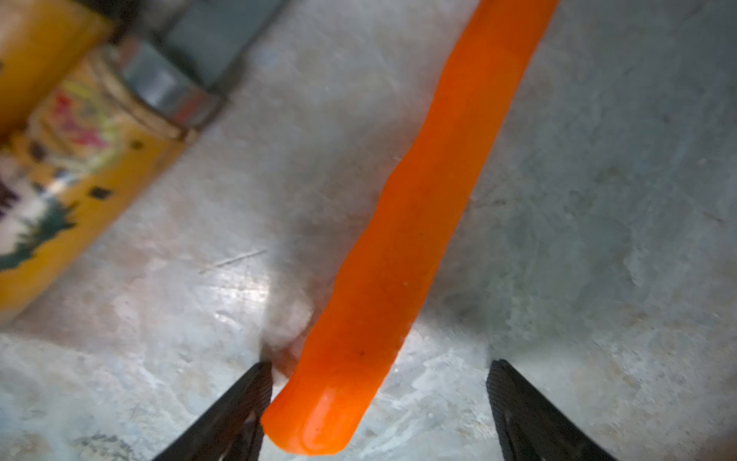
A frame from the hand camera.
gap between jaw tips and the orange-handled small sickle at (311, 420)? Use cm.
around 2.8 cm
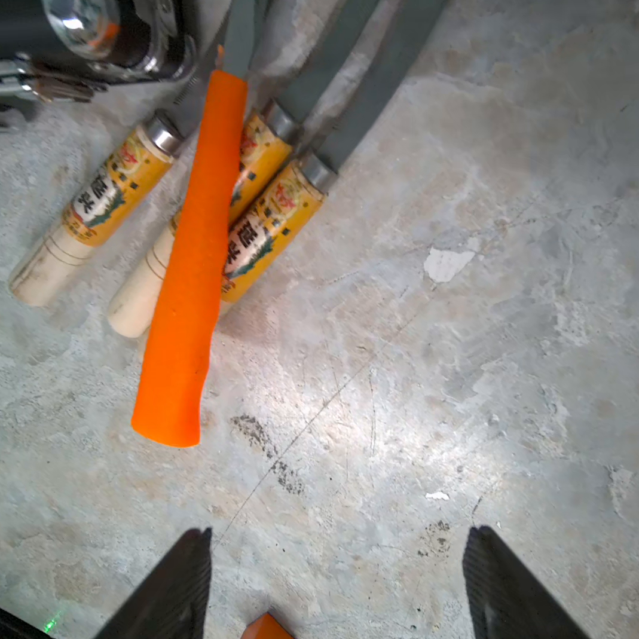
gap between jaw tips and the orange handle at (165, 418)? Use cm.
around 10.7 cm
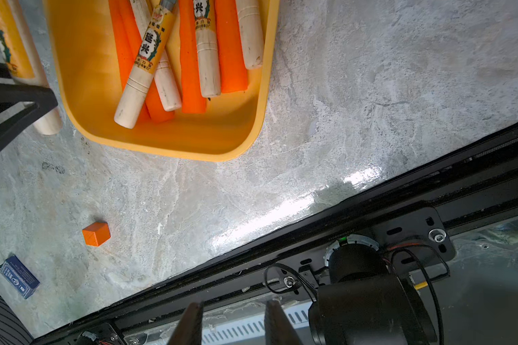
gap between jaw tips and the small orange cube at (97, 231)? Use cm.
around 38.4 cm
